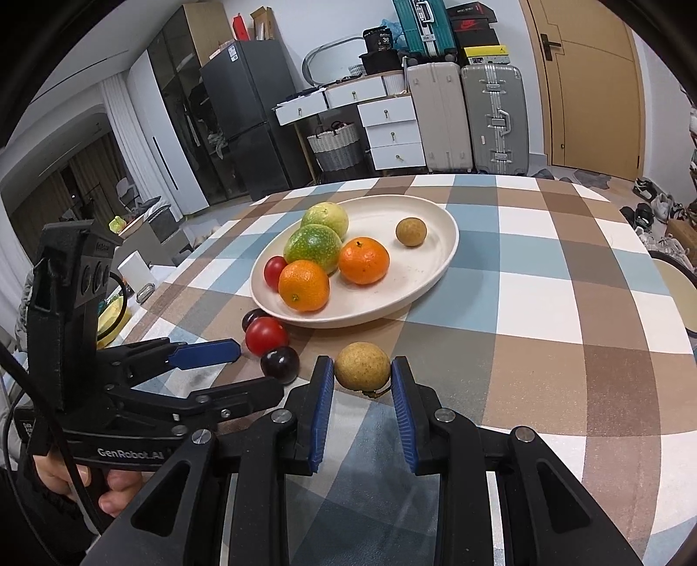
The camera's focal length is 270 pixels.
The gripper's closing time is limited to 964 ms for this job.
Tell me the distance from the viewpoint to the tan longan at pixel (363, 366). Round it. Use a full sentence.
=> The distance between the lens and the tan longan at pixel (363, 366) is 13 centimeters.
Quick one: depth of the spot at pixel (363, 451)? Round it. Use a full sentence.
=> The spot at pixel (363, 451) lies at roughly 15 centimeters from the camera.
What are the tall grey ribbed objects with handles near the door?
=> They are hard-shell suitcases.
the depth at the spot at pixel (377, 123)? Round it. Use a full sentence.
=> The camera depth at the spot at pixel (377, 123) is 163 centimeters.
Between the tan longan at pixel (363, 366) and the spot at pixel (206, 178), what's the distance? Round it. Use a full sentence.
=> As the crow flies, the tan longan at pixel (363, 366) to the spot at pixel (206, 178) is 403 centimeters.
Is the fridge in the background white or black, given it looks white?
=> Black
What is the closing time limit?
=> 964 ms
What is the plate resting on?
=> The plate is on a table with a checked cloth.
